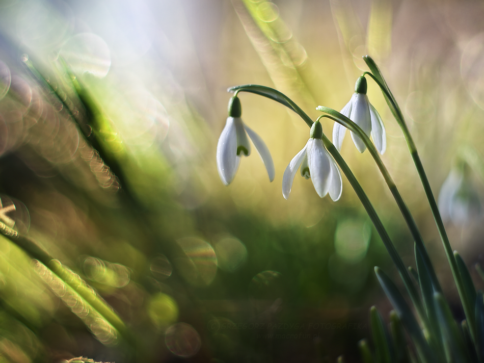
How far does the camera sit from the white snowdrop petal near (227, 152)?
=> 0.101 m
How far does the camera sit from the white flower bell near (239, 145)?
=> 0.108 m
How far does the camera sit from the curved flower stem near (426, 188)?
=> 0.092 m
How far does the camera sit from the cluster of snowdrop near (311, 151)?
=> 0.092 m
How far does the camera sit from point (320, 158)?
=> 0.089 m
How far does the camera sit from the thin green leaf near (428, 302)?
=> 0.090 m
